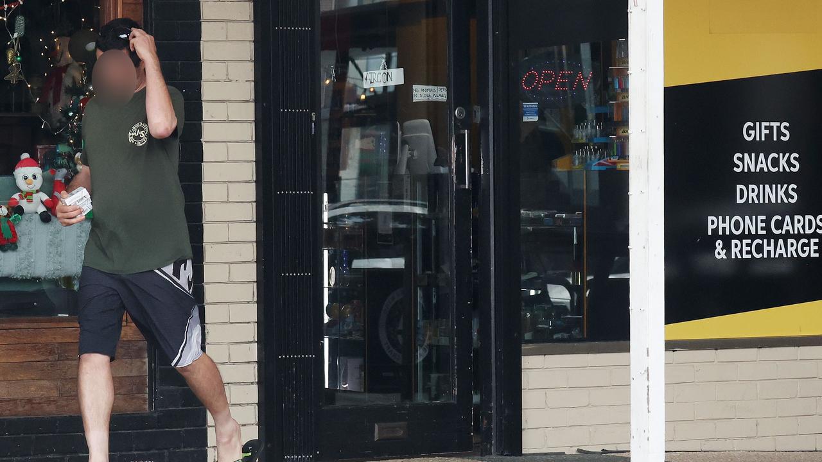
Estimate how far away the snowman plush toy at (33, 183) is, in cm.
1065.6
